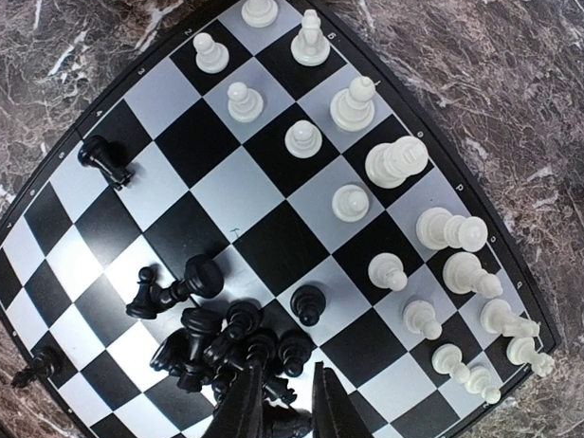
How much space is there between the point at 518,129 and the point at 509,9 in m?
0.086

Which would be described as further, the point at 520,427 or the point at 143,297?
the point at 520,427

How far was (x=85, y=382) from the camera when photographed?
151 mm

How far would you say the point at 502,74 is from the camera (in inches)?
6.02

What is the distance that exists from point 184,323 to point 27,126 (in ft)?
0.577

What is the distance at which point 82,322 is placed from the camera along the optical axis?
0.489ft

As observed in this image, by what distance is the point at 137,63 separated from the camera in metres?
0.143

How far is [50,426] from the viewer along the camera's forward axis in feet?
0.565

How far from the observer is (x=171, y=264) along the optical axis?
0.146 meters

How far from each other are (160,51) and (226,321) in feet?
0.456

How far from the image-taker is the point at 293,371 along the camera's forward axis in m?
0.123

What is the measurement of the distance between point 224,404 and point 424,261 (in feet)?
0.355

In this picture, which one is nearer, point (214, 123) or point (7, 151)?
point (214, 123)

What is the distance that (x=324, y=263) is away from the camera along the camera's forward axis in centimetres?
14.3

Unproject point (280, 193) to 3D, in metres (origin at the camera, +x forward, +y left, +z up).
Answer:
(0.143, 0.005, 0.011)

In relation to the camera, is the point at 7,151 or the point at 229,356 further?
the point at 7,151

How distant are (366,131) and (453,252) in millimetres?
70

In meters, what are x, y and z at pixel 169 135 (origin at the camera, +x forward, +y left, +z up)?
(0.144, 0.058, 0.040)

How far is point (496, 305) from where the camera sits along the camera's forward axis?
135mm

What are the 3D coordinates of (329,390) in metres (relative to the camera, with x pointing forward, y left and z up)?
(0.077, -0.010, -0.045)

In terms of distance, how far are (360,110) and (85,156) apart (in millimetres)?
126
